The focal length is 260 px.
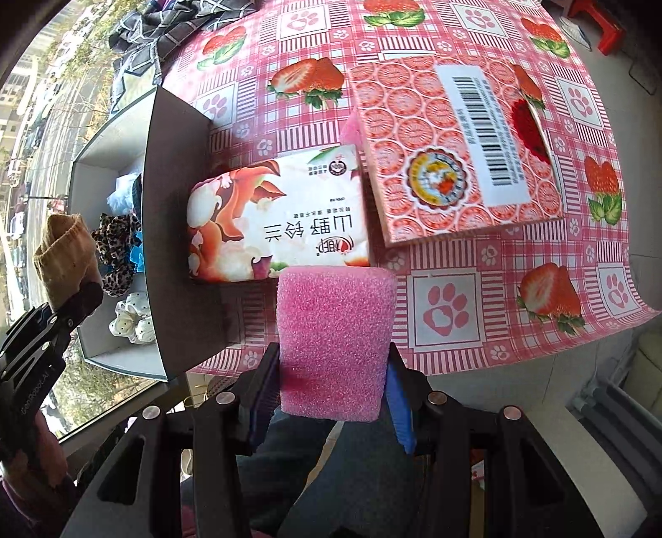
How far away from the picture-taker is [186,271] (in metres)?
0.213

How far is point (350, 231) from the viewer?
170 mm

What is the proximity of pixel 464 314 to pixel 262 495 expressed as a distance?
323 millimetres

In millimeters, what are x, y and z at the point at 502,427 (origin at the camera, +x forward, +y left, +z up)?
(53, -51, -46)

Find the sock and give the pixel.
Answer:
(64, 256)

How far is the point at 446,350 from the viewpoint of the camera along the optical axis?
201mm

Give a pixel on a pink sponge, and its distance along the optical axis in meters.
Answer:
(334, 335), 0.099 meters

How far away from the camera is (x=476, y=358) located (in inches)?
7.27

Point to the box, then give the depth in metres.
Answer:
(179, 231), 0.208 metres

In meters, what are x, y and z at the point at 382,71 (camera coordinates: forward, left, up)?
(0.079, -0.020, 0.079)

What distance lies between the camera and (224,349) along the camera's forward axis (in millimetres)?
255

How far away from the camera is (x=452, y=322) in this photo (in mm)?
213

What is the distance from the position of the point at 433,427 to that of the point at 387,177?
0.269 ft

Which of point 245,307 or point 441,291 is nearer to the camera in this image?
point 441,291

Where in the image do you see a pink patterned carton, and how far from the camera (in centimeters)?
[455,147], 7.5 centimeters

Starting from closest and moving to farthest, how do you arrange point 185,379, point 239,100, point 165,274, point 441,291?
point 165,274 → point 441,291 → point 239,100 → point 185,379

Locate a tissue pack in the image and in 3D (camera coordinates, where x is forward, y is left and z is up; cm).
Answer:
(280, 218), at (17.7, 3.6, 3.6)

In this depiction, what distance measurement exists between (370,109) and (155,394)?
3.196 feet

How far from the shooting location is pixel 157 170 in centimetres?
17.7

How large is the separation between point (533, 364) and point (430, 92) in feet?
2.998

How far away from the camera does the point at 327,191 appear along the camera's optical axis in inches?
6.74

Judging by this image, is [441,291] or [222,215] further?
[441,291]
